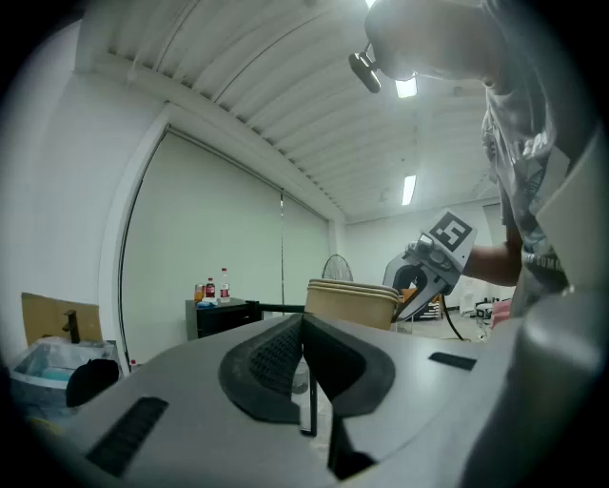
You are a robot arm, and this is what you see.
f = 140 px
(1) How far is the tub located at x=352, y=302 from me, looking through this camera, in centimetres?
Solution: ~19.9 centimetres
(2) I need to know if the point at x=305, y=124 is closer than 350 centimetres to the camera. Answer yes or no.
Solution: Yes
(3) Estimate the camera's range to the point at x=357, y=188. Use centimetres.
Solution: ~281.1 centimetres
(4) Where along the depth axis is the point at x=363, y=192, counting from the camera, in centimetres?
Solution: ~292.9 centimetres
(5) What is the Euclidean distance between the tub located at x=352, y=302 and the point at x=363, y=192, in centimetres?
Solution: ~326.0 centimetres
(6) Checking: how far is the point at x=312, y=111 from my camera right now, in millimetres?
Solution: ~1279 millimetres
